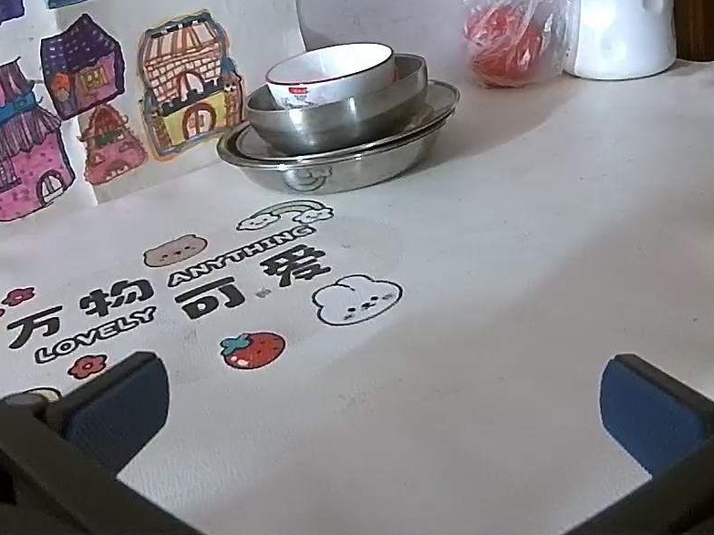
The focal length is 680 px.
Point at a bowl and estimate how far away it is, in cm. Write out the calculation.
Pixel: (374, 116)
Edges: (254, 129), (427, 88)
Apparent size = √((427 − 254)² + (129 − 88)²) = 178 px
True size ≈ 11.3 cm
Depth = focal length × true size / apparent size = 680 × 11.3 / 178 = 43.2 cm
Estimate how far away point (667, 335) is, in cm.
23.8
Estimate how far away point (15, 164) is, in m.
0.44
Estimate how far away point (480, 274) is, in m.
0.31
